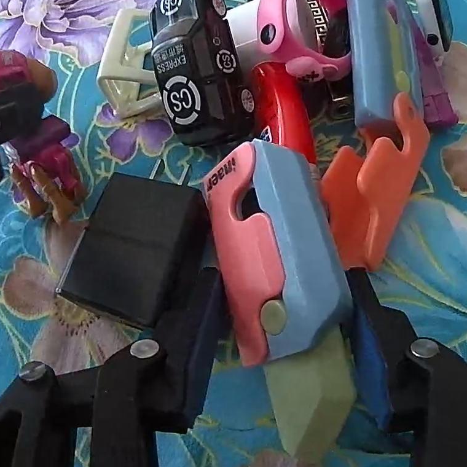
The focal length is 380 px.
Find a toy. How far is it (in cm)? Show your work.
Location: (207, 98)
Edges: (155, 78), (236, 53)
Span in pixels = sqrt((236 - 155)^2 + (78 - 53)^2) = 85 px
True span: about 3.4 cm
Depth = focal length * true span / span in pixels = 380 * 3.4 / 85 = 15.2 cm
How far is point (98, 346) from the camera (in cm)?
12.3
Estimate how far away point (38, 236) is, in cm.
14.3
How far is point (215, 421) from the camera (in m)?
0.111
